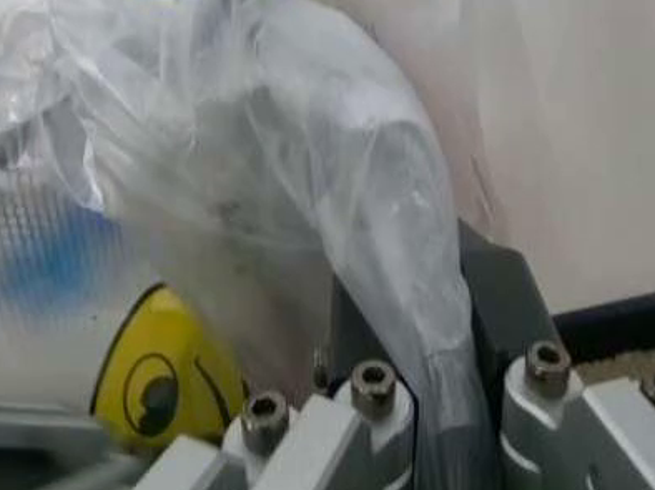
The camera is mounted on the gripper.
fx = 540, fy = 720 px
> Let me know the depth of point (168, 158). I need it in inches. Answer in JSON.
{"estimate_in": 5}
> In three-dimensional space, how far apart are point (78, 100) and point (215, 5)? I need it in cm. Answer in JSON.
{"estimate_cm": 4}
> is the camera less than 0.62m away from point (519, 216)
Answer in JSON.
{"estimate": true}
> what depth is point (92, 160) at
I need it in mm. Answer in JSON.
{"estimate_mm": 144}
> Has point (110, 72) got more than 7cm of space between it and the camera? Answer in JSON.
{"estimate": true}
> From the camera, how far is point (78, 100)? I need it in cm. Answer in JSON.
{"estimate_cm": 14}
